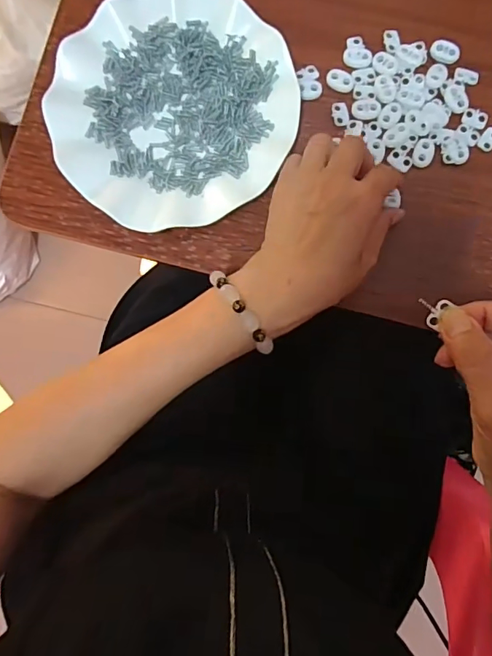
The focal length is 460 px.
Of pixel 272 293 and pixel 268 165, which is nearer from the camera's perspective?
pixel 272 293

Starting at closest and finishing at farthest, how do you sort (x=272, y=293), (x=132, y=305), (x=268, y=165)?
(x=272, y=293), (x=268, y=165), (x=132, y=305)

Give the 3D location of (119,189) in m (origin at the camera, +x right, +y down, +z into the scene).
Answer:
(-0.094, -0.104, 0.348)

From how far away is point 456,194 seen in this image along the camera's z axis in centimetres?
33.7

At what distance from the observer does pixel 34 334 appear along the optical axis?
1.047 m

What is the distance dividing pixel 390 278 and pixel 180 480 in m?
0.238

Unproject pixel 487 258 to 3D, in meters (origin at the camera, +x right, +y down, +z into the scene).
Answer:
(0.185, -0.053, 0.337)

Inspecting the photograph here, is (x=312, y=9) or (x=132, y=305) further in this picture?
(x=132, y=305)

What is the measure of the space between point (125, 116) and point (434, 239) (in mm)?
257

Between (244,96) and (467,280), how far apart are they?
0.727ft

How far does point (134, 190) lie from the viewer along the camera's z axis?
0.349 m

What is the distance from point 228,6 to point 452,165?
21.2cm

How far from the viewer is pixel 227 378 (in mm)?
421

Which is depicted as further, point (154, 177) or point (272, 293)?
point (154, 177)

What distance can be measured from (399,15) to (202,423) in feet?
1.229

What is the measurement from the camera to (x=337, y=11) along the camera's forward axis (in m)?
0.350

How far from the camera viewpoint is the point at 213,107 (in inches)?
13.89

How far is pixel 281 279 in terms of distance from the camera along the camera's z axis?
28.4 centimetres

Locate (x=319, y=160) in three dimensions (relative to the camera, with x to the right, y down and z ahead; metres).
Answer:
(0.049, -0.111, 0.297)

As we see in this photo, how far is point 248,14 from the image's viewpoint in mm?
338

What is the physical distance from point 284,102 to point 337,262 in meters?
0.143

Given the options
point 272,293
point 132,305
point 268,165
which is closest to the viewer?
point 272,293

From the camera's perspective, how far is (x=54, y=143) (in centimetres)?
34.9
